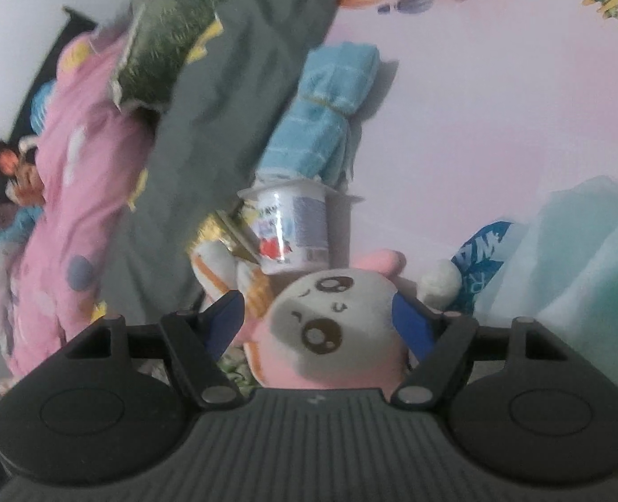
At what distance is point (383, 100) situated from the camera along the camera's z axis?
0.246m

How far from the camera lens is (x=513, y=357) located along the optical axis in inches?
2.54

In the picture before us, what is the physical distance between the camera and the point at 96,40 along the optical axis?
1.952 ft

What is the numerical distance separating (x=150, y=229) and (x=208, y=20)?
0.387 m

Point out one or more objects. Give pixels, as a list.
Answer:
- plush (334, 331)

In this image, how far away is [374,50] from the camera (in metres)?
0.252

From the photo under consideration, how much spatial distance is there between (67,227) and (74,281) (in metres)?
0.083

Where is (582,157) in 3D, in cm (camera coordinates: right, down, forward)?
(16.2, -5.1, 14.3)

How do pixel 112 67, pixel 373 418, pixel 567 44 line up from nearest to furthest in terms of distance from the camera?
pixel 373 418 → pixel 567 44 → pixel 112 67

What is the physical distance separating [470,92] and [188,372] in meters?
0.235

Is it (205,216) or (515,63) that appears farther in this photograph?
(205,216)

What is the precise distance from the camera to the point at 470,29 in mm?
203

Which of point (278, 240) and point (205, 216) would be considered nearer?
point (278, 240)

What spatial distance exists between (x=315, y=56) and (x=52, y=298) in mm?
661

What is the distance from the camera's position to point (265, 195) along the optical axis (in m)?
0.276

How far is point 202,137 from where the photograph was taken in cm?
30.9

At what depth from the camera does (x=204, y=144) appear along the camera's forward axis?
30.9 cm

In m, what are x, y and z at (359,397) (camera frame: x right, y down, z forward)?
(0.009, 0.028, 0.059)
